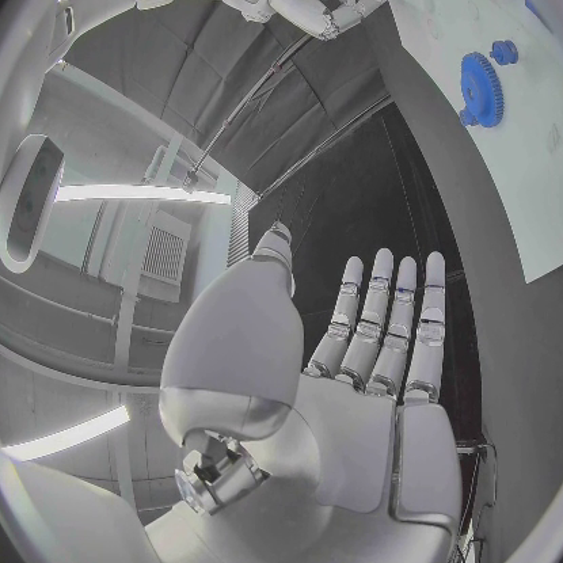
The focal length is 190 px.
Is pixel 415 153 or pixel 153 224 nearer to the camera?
pixel 415 153

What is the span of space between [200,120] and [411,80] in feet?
3.972

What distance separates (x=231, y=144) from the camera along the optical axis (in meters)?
1.120

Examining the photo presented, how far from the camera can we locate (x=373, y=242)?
0.711m

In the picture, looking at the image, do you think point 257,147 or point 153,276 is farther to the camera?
point 153,276

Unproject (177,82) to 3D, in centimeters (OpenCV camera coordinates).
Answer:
(-63.8, -91.9, 75.0)

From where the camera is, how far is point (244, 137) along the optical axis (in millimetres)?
1067

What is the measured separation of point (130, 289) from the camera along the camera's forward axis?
1.677 meters

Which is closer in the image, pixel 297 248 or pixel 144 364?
pixel 297 248

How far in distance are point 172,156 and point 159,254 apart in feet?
3.483

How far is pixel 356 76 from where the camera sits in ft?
2.171

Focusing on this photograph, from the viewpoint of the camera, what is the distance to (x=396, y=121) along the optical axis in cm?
63.4

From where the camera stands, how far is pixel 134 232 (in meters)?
1.796

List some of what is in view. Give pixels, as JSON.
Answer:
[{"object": "gear", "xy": [483, 86]}]

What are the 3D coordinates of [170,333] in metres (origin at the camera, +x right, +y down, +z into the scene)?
(-1.490, 0.560, 2.217)

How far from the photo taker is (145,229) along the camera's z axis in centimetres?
188.5

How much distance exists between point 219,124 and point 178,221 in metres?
1.755

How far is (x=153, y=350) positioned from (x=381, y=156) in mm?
2821
